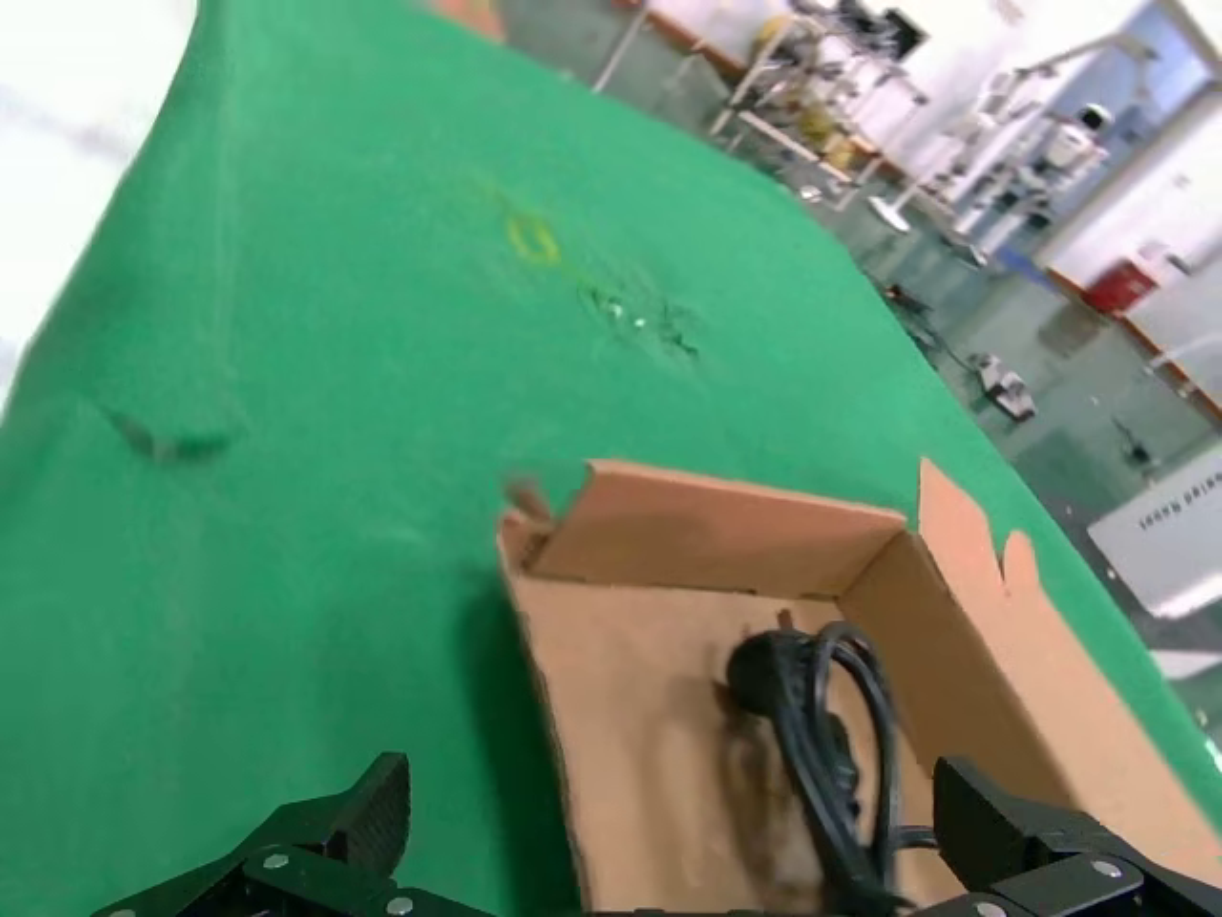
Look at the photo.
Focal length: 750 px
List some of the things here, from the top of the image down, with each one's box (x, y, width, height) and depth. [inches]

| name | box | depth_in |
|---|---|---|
| red box | [1083, 260, 76, 55] | 225.9 |
| open cardboard box | [498, 460, 724, 453] | 11.2 |
| black coiled cable | [727, 623, 209, 294] | 9.8 |

